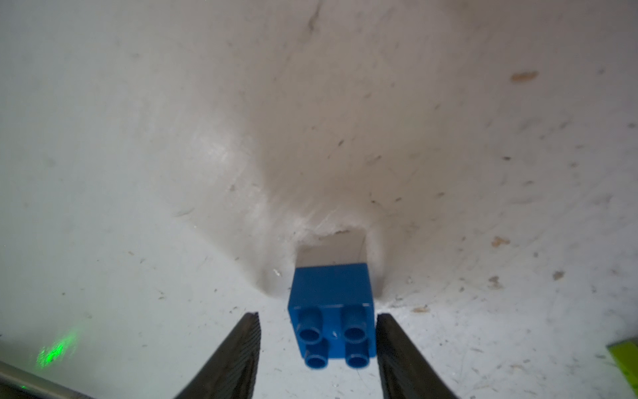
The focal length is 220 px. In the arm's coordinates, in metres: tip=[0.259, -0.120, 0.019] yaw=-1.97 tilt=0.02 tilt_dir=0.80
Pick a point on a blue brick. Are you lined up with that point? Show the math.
Blue brick: at (331, 306)
Spot straight below the gripper: (317, 325)
Offset right in the picture ≈ 0.005 m
Offset up in the picture ≈ 0.021 m
Picture right, in the arm's axes = (cos(yaw), sin(yaw)) = (cos(-1.97), sin(-1.97)) = (-0.389, -0.921)
Picture up, in the arm's axes = (-sin(yaw), cos(yaw)) = (0.921, -0.389)
Move = offset right × picture right + offset up × picture up = 0.005 × (-0.389, -0.921) + 0.021 × (0.921, -0.389) = (0.017, -0.013) m
Target = tip + move = (0.259, -0.120) + (0.017, -0.013) = (0.276, -0.133) m
Distance to move = √(0.017² + (-0.013)²) = 0.021 m
Lined up (within 0.02 m)? 0.021 ≥ 0.02, so no
